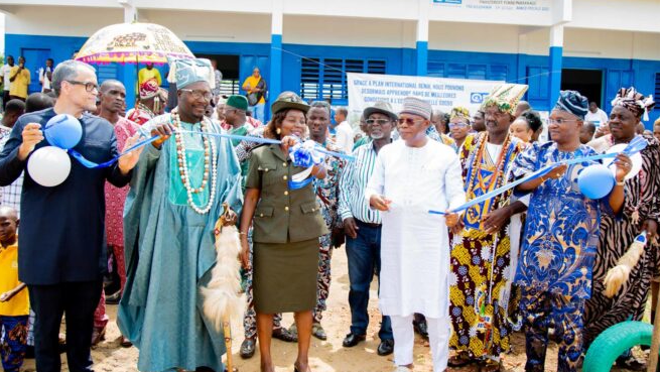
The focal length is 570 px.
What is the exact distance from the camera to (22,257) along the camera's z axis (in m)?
3.36

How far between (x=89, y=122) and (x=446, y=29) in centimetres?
1409

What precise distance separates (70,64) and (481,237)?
301 centimetres

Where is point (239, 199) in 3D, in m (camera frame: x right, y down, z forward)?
(-0.64, 0.09, 4.06)

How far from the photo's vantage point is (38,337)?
135 inches

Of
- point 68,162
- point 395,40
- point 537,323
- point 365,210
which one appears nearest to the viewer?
point 68,162

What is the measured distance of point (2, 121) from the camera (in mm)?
5609

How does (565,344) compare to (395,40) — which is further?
(395,40)

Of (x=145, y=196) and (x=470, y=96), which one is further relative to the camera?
(x=470, y=96)

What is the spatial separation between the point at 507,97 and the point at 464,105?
7713 mm

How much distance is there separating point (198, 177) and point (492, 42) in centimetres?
1426

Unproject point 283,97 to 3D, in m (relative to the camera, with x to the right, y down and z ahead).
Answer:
(-0.33, -0.62, 4.02)

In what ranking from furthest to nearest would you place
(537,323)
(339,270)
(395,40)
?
(395,40)
(339,270)
(537,323)

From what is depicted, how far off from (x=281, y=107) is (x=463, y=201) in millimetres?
1386

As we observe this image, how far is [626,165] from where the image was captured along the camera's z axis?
344 cm

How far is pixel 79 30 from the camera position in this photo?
15.1 meters

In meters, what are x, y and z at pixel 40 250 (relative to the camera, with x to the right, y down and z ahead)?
(-1.67, 0.37, 3.34)

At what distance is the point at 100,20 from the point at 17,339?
1303 cm

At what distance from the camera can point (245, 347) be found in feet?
15.0

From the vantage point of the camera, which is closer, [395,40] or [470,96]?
[470,96]

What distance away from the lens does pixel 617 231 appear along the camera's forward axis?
4.05 metres

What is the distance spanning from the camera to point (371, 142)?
15.8 feet

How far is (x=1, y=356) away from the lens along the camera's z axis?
3989 millimetres
